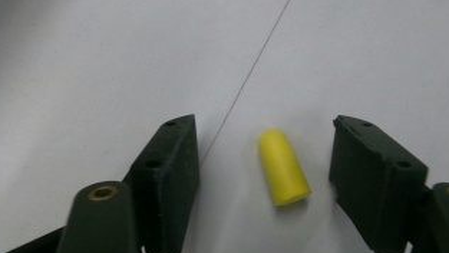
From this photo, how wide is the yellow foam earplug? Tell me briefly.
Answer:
Roughly 1.1 cm.
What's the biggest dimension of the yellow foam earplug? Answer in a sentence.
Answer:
I'd put the yellow foam earplug at 2.5 cm.
